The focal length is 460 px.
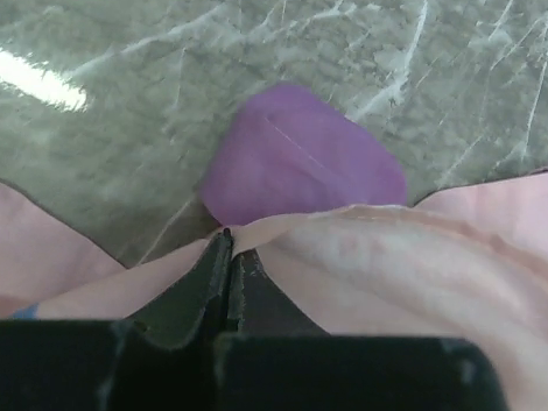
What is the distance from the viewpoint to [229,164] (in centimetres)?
21.7

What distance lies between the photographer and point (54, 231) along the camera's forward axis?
7.60 inches

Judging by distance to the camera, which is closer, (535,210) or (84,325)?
(84,325)

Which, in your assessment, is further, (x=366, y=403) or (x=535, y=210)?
(x=535, y=210)

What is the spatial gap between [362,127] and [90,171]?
136 millimetres

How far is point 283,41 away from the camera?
0.227 metres

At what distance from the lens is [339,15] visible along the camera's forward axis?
9.39 inches

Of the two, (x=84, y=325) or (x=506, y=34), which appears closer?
(x=84, y=325)

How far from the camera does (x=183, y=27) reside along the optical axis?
0.206 metres

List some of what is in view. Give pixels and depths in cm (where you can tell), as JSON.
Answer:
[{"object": "pillowcase", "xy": [431, 269]}, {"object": "table", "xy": [372, 1], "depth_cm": 24.5}]

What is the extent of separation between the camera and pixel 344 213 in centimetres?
21.5

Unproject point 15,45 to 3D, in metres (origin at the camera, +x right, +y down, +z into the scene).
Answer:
(-0.106, -0.065, 0.179)

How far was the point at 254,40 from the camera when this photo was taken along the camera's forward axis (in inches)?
8.68

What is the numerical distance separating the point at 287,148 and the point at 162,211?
6.6 cm

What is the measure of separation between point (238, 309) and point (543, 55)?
309 mm

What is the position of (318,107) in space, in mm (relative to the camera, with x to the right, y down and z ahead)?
(23, -50, 232)

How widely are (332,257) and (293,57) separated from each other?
0.103 metres

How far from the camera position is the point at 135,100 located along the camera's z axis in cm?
20.1
